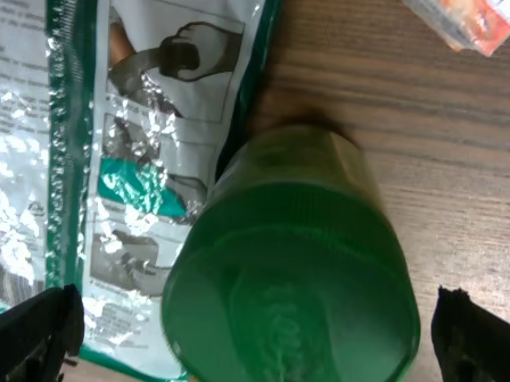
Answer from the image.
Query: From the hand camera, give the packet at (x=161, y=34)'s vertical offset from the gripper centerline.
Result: up: 6 cm
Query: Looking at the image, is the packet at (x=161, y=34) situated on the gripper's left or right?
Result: left
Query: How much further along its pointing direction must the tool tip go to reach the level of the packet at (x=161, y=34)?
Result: 7 cm
